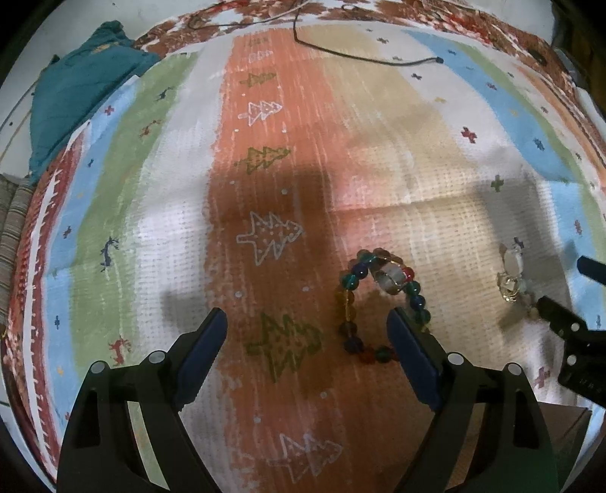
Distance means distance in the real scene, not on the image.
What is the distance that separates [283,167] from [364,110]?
0.096m

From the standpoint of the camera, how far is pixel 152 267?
13.8cm

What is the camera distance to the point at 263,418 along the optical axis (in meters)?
0.102

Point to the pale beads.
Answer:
(511, 277)

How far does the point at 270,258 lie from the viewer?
0.138 m

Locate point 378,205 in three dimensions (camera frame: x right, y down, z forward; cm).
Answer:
(4.7, -3.0, 14.7)

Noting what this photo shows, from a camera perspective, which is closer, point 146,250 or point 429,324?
point 429,324

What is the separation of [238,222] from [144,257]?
0.079m

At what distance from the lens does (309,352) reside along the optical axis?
11.7cm

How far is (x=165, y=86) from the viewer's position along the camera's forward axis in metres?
0.234

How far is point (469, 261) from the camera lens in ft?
0.425

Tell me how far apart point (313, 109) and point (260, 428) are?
0.241 meters

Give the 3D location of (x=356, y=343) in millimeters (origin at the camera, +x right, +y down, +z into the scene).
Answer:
(27, 51, 118)

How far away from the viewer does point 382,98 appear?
18.4cm

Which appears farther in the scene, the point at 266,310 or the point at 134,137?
the point at 134,137

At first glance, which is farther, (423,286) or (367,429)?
(423,286)

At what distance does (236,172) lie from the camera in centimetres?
16.0

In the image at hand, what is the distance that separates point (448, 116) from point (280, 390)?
26.7cm
